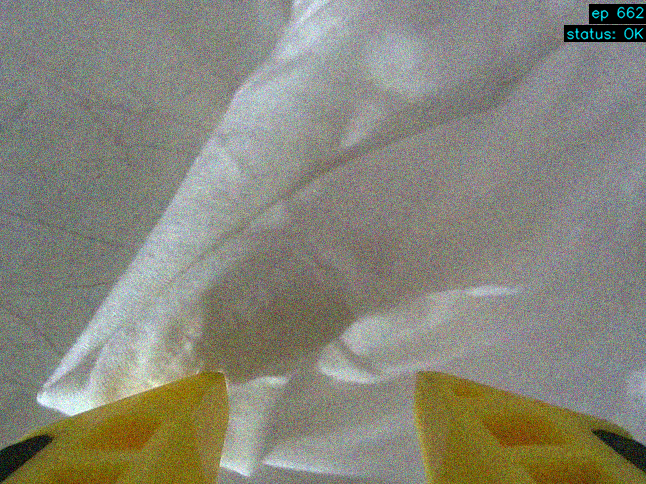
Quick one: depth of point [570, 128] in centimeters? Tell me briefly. Point [570, 128] appears at a camera distance of 16.1 cm.
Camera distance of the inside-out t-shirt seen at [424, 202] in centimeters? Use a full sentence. The inside-out t-shirt seen at [424, 202] has a depth from the camera of 13.0 cm.
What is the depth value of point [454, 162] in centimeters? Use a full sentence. From the viewpoint of this photo, point [454, 162] is 13.4 cm away.
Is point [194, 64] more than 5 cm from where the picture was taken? Yes.
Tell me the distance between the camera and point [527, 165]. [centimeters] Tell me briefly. Point [527, 165] has a depth from the camera of 15.2 cm.
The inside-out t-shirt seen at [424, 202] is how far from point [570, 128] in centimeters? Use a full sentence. A straight line from point [570, 128] to the inside-out t-shirt seen at [424, 202] would be 8.3 cm long.
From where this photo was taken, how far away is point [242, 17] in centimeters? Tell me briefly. Point [242, 17] lies at roughly 9.3 cm from the camera.
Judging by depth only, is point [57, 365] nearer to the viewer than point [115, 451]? No.
